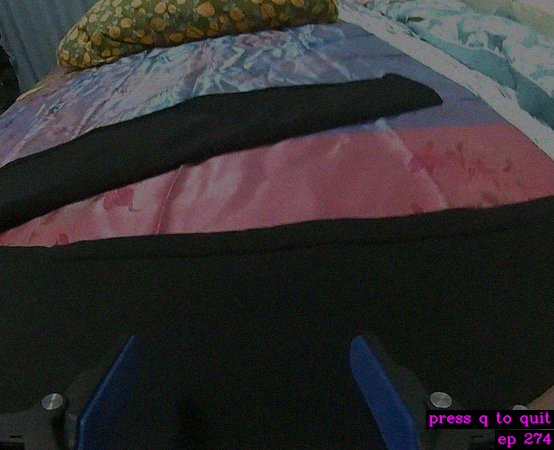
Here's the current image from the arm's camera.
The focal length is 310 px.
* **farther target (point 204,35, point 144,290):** Point 204,35
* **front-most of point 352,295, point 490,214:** Point 352,295
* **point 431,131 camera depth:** 0.308m
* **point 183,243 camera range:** 0.202m
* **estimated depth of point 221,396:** 0.129m
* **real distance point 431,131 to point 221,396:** 0.324m
